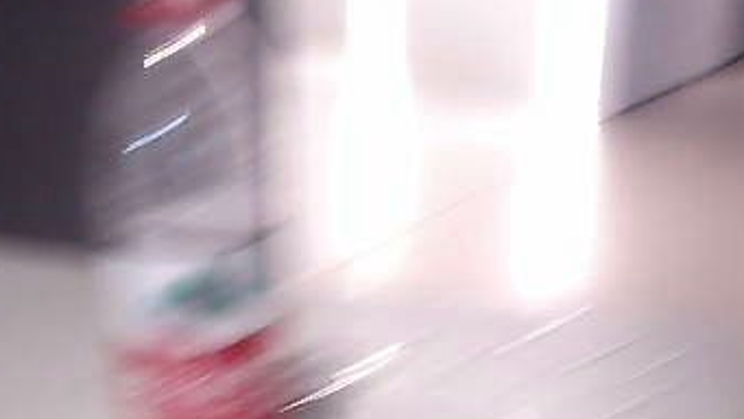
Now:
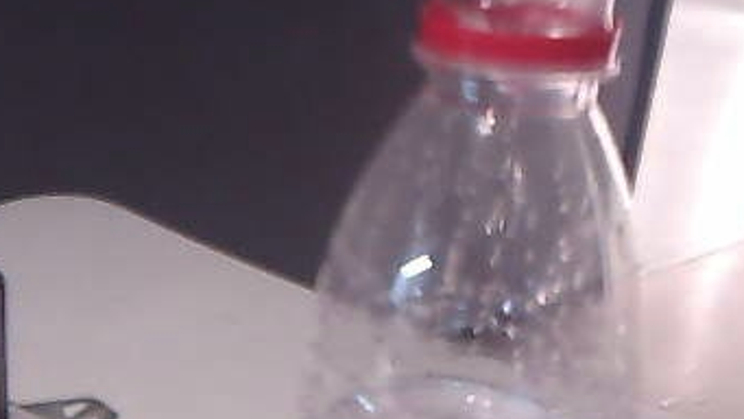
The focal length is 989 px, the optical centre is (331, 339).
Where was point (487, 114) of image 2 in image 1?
[174, 45]
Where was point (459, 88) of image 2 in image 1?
[159, 36]
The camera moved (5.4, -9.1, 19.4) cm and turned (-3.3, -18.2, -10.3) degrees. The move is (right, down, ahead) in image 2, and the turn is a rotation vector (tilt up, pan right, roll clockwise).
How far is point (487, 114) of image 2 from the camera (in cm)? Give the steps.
Match in image 1: (174, 45)
Lens distortion: small
With the camera's turn undone = (174, 45) rotated by (3.3, 18.2, 10.3) degrees = (552, -17)
Disparity in y = -17 - 114 = -131 px
Pixels from centre = -17 - 339 = -356 px
Depth = (focal length * move down - pixels from centre * move ahead) / disparity = (989 * (-9.1) - (-356) * 19.4) / (-131) = (-8999.9 - (-6906.4)) / (-131) = -2093.5 / (-131) = 16.0 cm
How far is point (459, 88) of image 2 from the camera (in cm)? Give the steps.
Match in image 1: (159, 36)
Lens distortion: small
With the camera's turn undone = (159, 36) rotated by (3.3, 18.2, 10.3) degrees = (538, -27)
Disparity in y = -27 - 88 = -115 px
Pixels from centre = -27 - 339 = -366 px
Depth = (focal length * move down - pixels from centre * move ahead) / disparity = (989 * (-9.1) - (-366) * 19.4) / (-115) = (-8999.9 - (-7100.4)) / (-115) = -1899.5 / (-115) = 16.5 cm
